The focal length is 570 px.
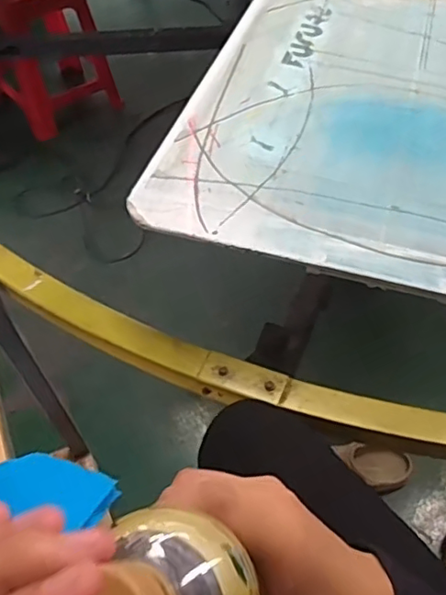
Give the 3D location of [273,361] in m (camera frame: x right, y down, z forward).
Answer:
(0.080, 0.096, 0.873)

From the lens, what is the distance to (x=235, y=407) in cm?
63.0

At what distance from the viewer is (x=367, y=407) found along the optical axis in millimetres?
643

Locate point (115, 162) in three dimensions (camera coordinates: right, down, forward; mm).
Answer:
(-411, -537, 2294)

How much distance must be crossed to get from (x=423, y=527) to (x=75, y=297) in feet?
2.988

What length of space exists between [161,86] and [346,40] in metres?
1.378

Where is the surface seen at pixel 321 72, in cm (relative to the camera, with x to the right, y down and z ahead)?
(14.7, -33.5, 81.6)

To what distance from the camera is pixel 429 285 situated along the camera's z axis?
580mm

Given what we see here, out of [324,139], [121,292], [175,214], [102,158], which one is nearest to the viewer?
[175,214]

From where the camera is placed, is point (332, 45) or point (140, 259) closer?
point (332, 45)

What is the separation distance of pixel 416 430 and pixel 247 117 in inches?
17.92

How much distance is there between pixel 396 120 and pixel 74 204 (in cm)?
128.5

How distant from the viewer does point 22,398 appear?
3.935 feet

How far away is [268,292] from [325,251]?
569 millimetres

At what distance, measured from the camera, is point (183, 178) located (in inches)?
27.03

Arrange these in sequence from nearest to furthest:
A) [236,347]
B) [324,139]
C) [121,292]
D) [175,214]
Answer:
[175,214] < [324,139] < [236,347] < [121,292]

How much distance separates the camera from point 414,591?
1.150 feet

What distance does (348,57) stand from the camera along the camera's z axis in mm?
845

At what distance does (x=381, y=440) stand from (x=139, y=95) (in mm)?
1828

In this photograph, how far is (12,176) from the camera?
6.731 feet

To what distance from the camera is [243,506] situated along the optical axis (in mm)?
245

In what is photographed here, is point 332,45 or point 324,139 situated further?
point 332,45

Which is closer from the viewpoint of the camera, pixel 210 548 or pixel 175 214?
pixel 210 548
